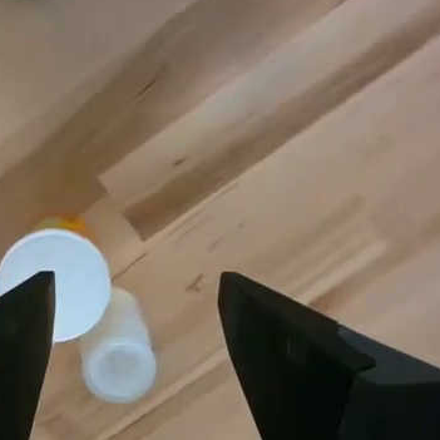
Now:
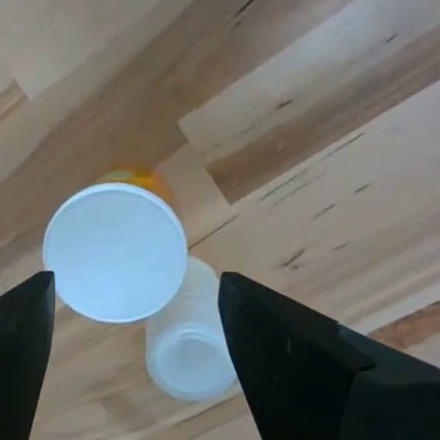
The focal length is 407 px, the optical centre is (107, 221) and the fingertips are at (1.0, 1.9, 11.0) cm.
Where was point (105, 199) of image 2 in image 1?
[46, 242]
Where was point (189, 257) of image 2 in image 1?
[113, 287]
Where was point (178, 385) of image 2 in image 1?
[110, 390]
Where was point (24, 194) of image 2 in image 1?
out of view
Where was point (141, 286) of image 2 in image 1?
[75, 309]
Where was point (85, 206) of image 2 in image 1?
[30, 248]
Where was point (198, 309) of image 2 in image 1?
[123, 326]
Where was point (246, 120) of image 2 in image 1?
[152, 174]
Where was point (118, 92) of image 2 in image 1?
[48, 153]
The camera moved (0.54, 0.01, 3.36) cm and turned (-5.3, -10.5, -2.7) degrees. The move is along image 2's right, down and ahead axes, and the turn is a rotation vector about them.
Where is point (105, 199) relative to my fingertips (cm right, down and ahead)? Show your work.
Same point in image 1: (46, 242)
Lens distortion: small
With the camera's turn undone = (46, 242) rotated by (5.3, 10.5, 2.7) degrees = (121, 203)
Parallax in x = 121 - 105 = 16 px
Pixels from centre = 121 - 107 = 14 px
Depth = (focal length × move right - pixels from centre × move ahead) / parallax = (407 × 0.54 - 14 × 3.36) / 16 = (219.78 - 47.04) / 16 = 172.74 / 16 = 10.8 cm
Right of the camera = (x - centre x) × depth / focal length = (105 - 107) × 10.8 / 407 = -0.1 cm
Down from the camera = (y - centre y) × depth / focal length = (199 - 221) × 10.8 / 407 = -0.6 cm
Offset = (right, down, depth) - fingertips = (-0.1, -0.6, 10.8) - (1.0, 1.9, 11.0) = (-1.1, -2.5, -0.2) cm
Between the fingers? no
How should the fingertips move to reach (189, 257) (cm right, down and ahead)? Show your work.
Same point in image 1: (113, 287)
Lens distortion: small
With the camera's turn undone = (113, 287) rotated by (5.3, 10.5, 2.7) degrees = (186, 252)
Parallax in y = 252 - 257 = -5 px, too small to triangulate
Depth ≈ 18.8 cm
Right of the camera = (x - centre x) × depth / focal length = (189 - 107) × 18.8 / 407 = 3.8 cm
Down from the camera = (y - centre y) × depth / focal length = (257 - 221) × 18.8 / 407 = 1.7 cm
Offset = (right, down, depth) - fingertips = (3.8, 1.7, 18.8) - (1.0, 1.9, 11.0) = (2.8, -0.2, 7.8) cm
Between the fingers? no
